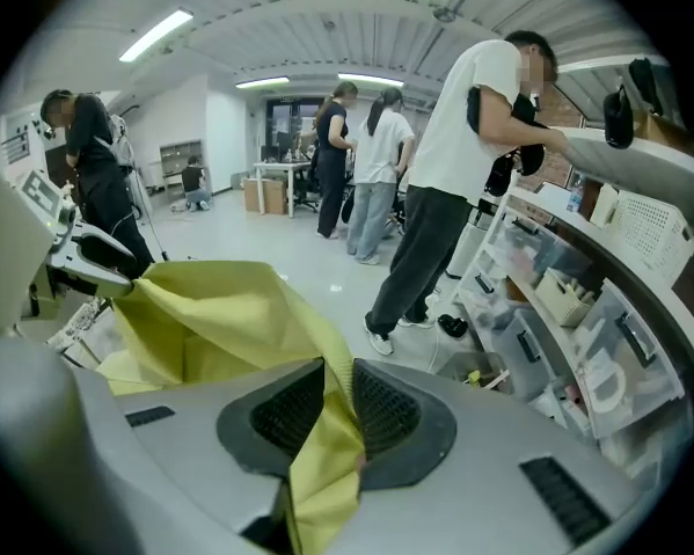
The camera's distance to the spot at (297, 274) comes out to 1.46 meters.
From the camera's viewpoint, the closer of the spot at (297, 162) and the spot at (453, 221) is the spot at (453, 221).
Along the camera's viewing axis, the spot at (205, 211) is 2.38 meters out.
